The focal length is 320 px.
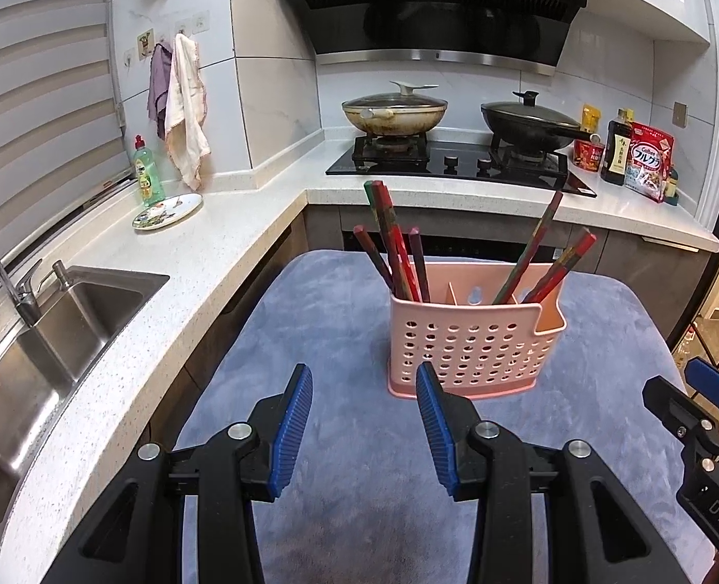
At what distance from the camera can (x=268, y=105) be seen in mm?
757

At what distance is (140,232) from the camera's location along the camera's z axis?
65.0cm

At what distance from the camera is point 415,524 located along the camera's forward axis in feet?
0.767

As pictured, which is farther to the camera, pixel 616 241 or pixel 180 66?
pixel 616 241

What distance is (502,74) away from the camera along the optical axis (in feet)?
2.944

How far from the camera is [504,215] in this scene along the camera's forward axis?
0.681 metres

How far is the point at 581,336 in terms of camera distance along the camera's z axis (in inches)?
15.47

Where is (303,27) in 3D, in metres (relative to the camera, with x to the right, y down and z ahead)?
(-0.205, -0.956, 0.843)

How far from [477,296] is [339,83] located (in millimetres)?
1120

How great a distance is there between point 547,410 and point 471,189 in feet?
1.763

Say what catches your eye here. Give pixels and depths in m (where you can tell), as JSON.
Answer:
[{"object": "green soap bottle", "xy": [147, 172], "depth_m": 0.738}, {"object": "pink perforated holder", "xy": [475, 337], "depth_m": 0.278}, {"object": "L-shaped white worktop", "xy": [238, 231], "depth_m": 0.581}, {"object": "small plate", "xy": [168, 212], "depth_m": 0.697}, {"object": "steel sink", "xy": [36, 365]}, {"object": "counter", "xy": [637, 217]}]

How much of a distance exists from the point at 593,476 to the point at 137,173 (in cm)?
106.7

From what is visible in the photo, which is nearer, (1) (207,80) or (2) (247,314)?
(2) (247,314)

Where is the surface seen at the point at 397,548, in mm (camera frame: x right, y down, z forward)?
(34, 232, 216)

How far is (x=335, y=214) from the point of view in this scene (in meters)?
0.778

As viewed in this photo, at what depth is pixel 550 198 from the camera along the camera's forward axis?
0.653 m

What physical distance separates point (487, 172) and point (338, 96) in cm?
70.0
